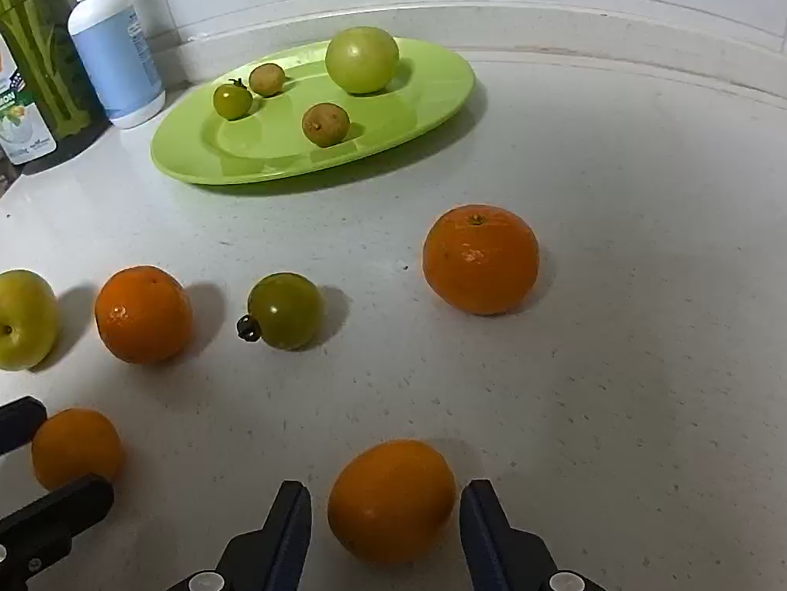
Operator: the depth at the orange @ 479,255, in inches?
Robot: Around 6.1 in.
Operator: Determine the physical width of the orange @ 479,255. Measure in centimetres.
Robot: Around 4.0 cm.
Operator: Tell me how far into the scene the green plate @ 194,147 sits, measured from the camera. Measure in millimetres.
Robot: Around 268 mm.
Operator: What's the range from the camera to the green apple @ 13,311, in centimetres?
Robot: Around 16.8 cm.
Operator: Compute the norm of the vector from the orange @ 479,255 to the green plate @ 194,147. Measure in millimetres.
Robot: Around 217 mm.
